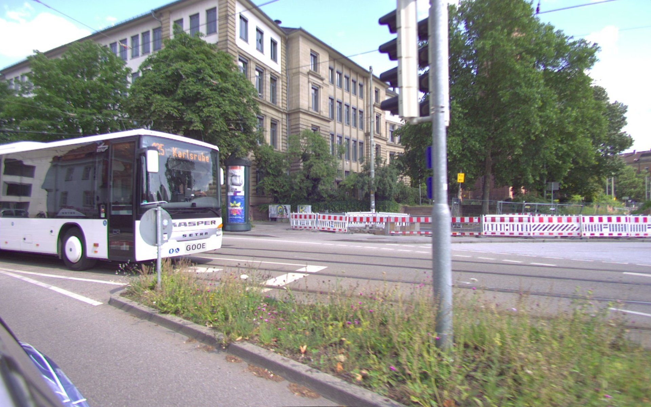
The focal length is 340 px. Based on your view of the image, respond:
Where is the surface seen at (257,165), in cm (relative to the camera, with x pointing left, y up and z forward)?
(572, 324, 3079)

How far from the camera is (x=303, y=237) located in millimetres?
17526

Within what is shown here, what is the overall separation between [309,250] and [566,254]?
298 inches

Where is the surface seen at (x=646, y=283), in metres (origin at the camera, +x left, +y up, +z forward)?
(-5.80, -1.39, 6.02)

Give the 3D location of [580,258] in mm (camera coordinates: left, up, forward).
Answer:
(-7118, -1489, 9256)

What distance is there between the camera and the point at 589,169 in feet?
115

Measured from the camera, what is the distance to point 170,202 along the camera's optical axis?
760cm

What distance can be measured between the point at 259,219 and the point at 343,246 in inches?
748

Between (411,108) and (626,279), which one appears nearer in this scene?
(411,108)

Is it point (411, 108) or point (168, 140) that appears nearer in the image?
point (411, 108)

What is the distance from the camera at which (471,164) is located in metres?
28.5

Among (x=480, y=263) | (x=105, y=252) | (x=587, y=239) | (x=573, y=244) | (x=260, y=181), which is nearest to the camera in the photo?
(x=105, y=252)

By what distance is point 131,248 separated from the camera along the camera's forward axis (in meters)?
6.87

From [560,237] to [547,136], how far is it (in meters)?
16.0

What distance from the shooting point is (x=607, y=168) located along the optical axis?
33927 millimetres

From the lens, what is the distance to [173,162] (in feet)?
25.9

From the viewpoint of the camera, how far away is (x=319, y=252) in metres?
10.6

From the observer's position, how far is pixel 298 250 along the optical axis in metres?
11.3

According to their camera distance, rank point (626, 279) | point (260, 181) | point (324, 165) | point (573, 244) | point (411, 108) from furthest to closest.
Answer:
point (260, 181), point (324, 165), point (573, 244), point (626, 279), point (411, 108)

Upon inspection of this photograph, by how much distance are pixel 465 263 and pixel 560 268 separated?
1946mm

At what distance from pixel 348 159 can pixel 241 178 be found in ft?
82.8

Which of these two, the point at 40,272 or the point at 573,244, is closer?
the point at 40,272

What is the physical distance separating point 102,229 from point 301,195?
22150mm
